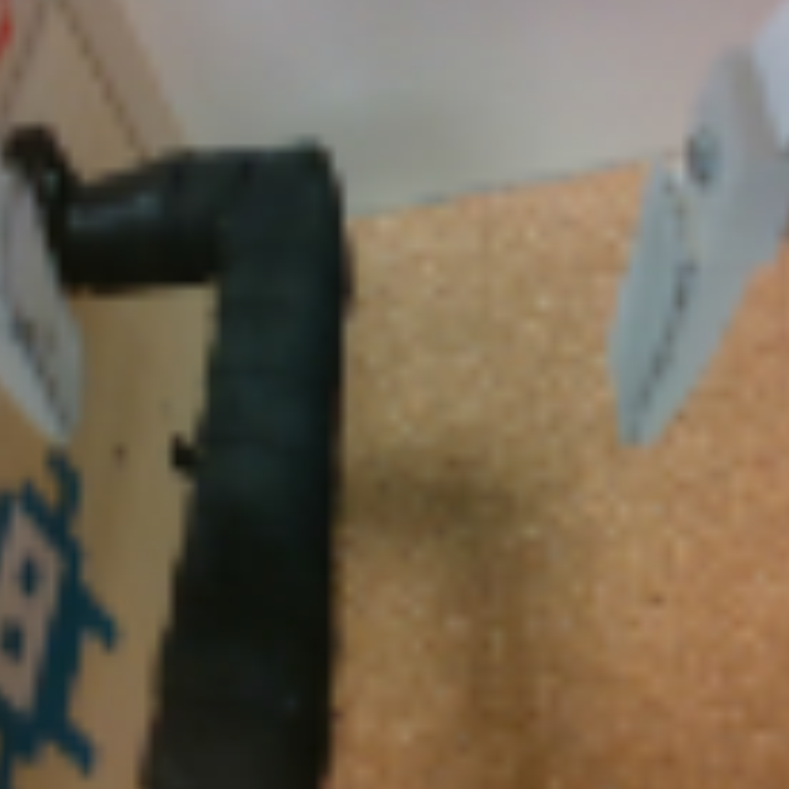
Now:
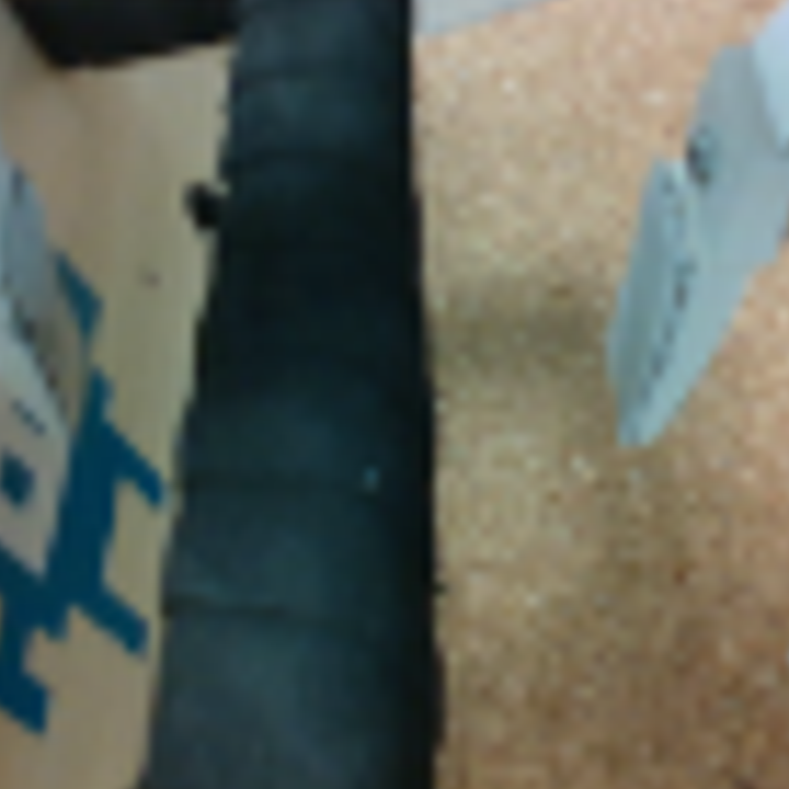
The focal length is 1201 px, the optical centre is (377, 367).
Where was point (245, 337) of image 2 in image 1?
[212, 593]
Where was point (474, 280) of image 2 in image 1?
[384, 445]
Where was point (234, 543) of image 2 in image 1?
[196, 752]
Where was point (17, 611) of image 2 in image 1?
[9, 745]
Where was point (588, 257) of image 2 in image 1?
[479, 439]
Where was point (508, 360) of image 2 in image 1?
[406, 520]
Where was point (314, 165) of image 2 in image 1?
[268, 457]
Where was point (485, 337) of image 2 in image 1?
[389, 497]
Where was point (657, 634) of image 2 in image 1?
[501, 771]
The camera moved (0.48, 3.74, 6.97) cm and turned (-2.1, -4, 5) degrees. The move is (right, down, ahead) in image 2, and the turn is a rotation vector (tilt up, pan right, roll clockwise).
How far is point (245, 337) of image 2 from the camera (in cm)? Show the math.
In image 1: (212, 593)
Lens distortion: small
With the camera's turn undone = (212, 593) rotated by (2.1, 4, -5) degrees = (316, 556)
Disparity in y = 556 - 337 = 219 px
Pixels from centre = 556 - 367 = 189 px
Depth = (focal length · move down - pixels from centre · move ahead) / disparity = (1201 · 3.74 - 189 · 6.97) / 219 = (4491.74 - 1317.33) / 219 = 3174.41 / 219 = 14.5 cm
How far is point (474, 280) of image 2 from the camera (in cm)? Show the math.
In image 1: (384, 445)
Lens distortion: small
With the camera's turn undone = (384, 445) rotated by (2.1, 4, -5) degrees = (473, 397)
Disparity in y = 397 - 280 = 117 px
Pixels from centre = 397 - 367 = 30 px
Depth = (focal length · move down - pixels from centre · move ahead) / disparity = (1201 · 3.74 - 30 · 6.97) / 117 = (4491.74 - 209.1) / 117 = 4282.64 / 117 = 36.6 cm
